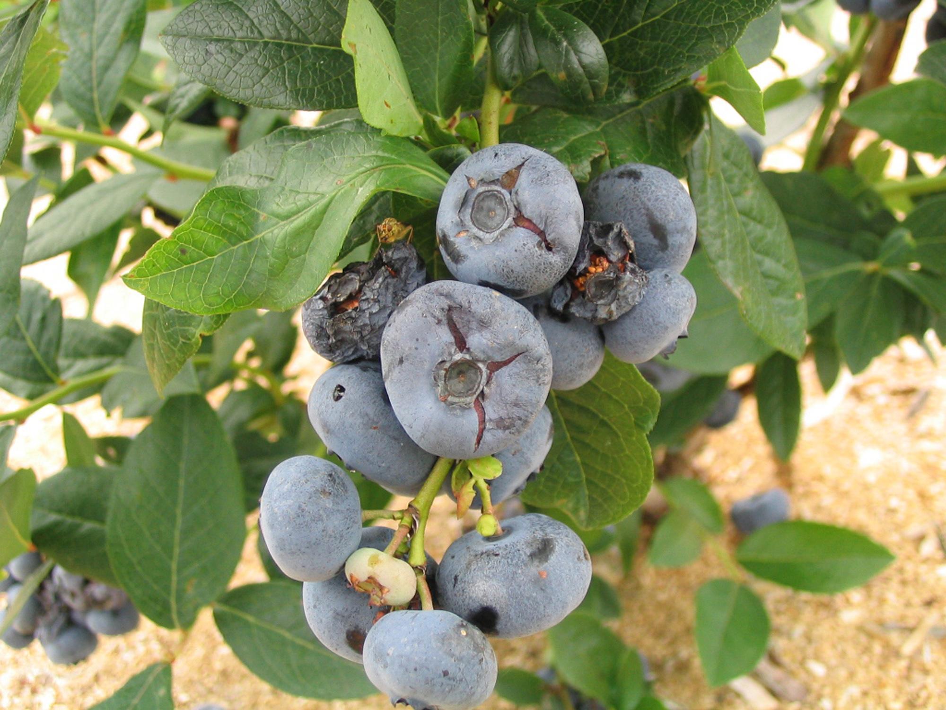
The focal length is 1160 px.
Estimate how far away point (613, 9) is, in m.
0.127
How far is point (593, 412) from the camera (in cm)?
13.6
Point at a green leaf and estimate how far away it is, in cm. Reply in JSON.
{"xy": [281, 225], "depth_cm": 10.9}
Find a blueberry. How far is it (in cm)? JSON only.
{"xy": [465, 369], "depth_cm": 10.0}
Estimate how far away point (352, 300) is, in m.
0.109
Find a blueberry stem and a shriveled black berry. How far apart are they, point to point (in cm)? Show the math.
Blueberry stem: pixel (424, 509), depth ≈ 10.8 cm
Shriveled black berry: pixel (360, 303), depth ≈ 10.8 cm
Gap across the image ≈ 2.0 cm
Depth gap = 10.8 - 10.8 = 0.0 cm
Straight-line distance = √(gap across the image² + depth gap²) = √(2.0² + 0.0²) = 2.0 cm
